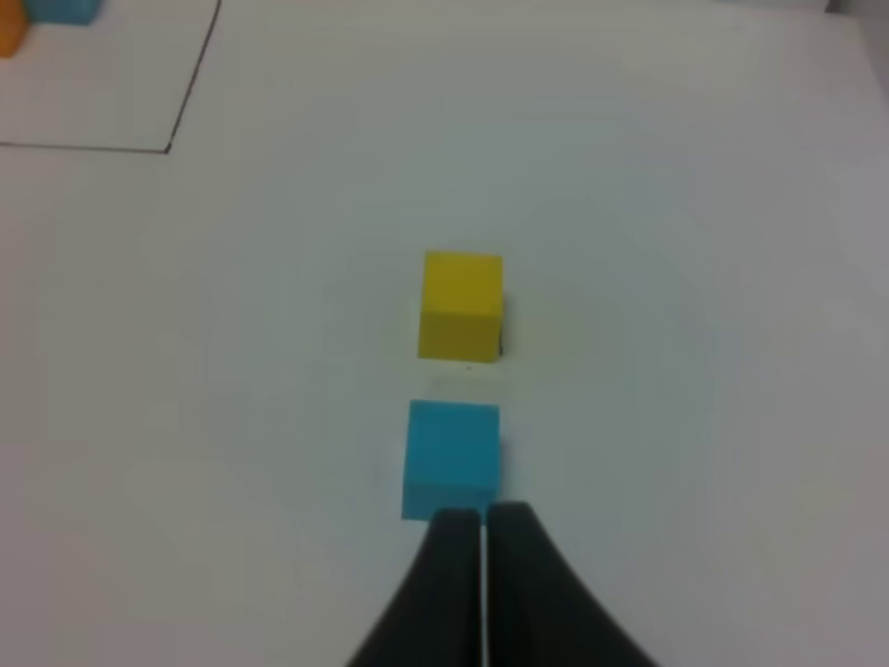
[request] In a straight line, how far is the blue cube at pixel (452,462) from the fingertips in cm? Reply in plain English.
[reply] The blue cube at pixel (452,462) is located 23.6 centimetres from the end effector's fingertips.
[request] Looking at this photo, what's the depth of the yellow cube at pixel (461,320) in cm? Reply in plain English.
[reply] Along the camera's viewing axis, the yellow cube at pixel (461,320) is 40.6 centimetres out.
